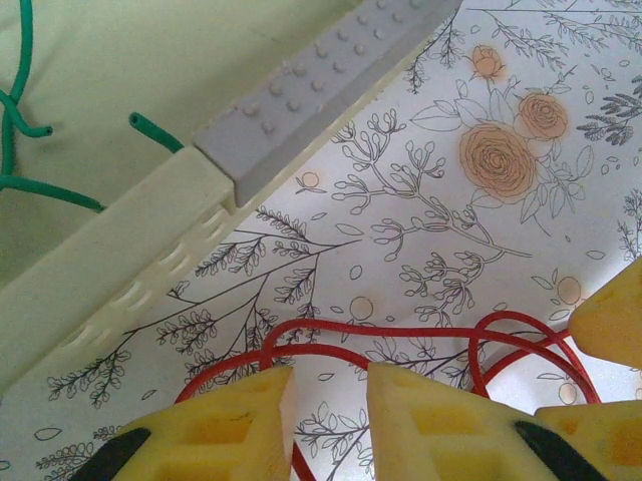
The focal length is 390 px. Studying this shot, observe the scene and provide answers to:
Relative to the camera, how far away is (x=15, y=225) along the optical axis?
0.422 feet

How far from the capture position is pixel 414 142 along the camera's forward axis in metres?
0.173

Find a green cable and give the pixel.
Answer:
(15, 180)

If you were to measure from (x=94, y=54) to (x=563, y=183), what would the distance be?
8.30 inches

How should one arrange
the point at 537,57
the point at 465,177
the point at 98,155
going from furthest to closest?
the point at 537,57, the point at 465,177, the point at 98,155

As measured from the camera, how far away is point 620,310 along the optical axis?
0.362 feet

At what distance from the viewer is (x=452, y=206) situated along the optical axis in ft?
0.550

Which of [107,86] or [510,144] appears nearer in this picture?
[107,86]

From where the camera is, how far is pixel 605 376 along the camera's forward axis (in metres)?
0.158

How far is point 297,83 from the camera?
7.0 centimetres

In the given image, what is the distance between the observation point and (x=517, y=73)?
0.651ft

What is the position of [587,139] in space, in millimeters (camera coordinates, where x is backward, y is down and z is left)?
(-195, -51, -132)

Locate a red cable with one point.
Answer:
[401,332]

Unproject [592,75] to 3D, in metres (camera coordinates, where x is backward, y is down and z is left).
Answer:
(-0.209, -0.090, -0.145)

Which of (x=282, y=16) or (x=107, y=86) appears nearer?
(x=107, y=86)

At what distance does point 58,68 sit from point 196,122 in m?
0.055

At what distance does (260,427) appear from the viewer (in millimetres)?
66

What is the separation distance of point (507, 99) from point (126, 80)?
17.2 cm

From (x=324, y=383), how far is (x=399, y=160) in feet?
0.316
